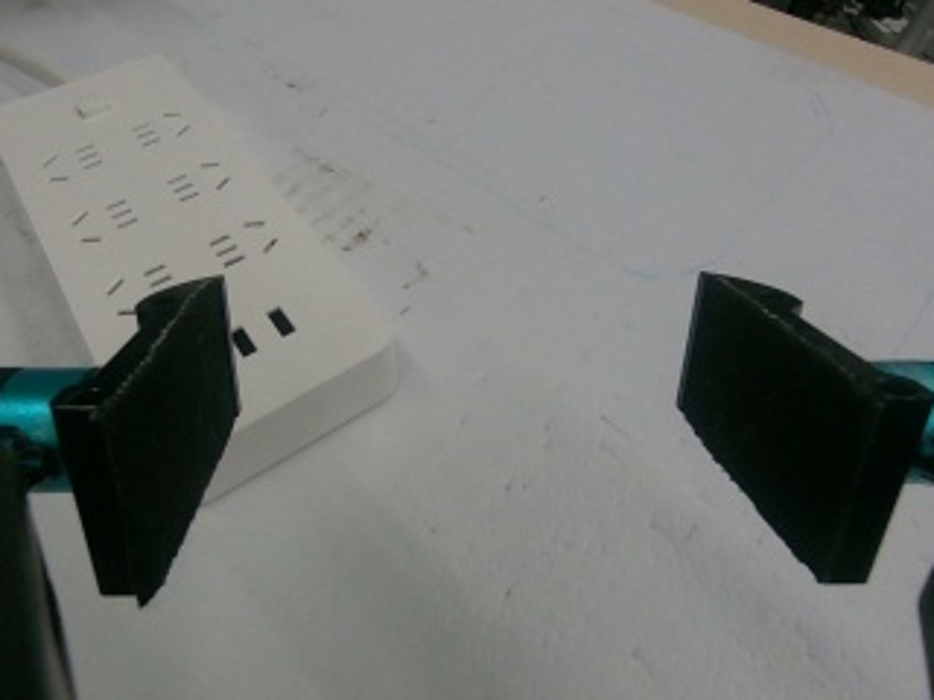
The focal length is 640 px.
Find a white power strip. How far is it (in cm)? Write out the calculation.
Position in the image: (156, 211)
Edge pixels: (84, 340), (272, 187)
Size in the image = √((272 − 84)² + (340 − 187)²) = 242 px
Actual size ≈ 8.9 cm
Depth = focal length × actual size / size in the image = 640 × 8.9 / 242 = 23.5 cm
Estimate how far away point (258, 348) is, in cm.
20.4
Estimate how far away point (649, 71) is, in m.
0.34
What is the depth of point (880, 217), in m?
0.27
